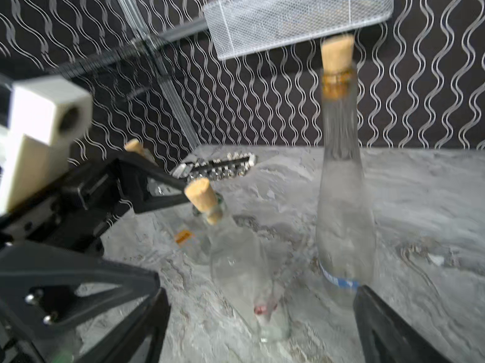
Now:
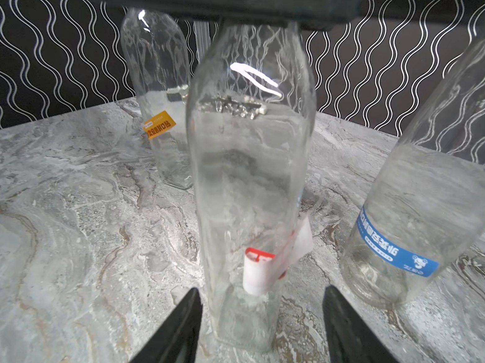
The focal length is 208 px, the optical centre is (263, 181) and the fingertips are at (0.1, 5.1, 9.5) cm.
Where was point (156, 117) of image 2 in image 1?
[179, 233]
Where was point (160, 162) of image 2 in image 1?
[187, 250]
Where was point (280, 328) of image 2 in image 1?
[293, 342]
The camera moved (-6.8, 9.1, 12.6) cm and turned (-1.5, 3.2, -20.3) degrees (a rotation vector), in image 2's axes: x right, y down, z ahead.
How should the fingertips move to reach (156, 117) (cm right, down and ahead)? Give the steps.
Match in image 1: (179, 233)
Lens distortion: small, but non-square pixels can throw off triangulation
Depth: about 25.3 cm
Right of the camera: about -13.0 cm
Down from the camera: about -7.3 cm
Offset = (right, down, depth) - fingertips = (-13.0, -7.3, 25.3) - (0.1, 5.1, 9.5) = (-13.1, -12.4, 15.8) cm
Is that point where the fingertips would close? no
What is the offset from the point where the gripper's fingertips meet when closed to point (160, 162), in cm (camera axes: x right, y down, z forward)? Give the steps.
Match in image 1: (187, 250)
Lens distortion: small, but non-square pixels can throw off triangulation
Depth: about 30.1 cm
Right of the camera: about -15.0 cm
Down from the camera: about -2.5 cm
Offset = (right, down, depth) - fingertips = (-15.0, -2.5, 30.1) - (0.1, 5.1, 9.5) = (-15.1, -7.6, 20.6) cm
Is that point where the fingertips would close? no
